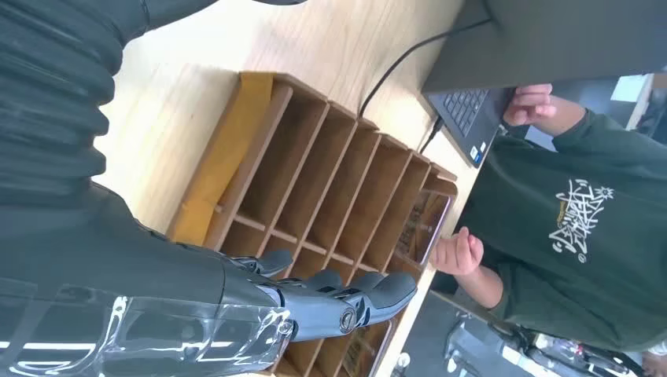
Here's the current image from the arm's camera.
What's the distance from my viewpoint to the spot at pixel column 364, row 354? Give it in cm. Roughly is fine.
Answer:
26cm
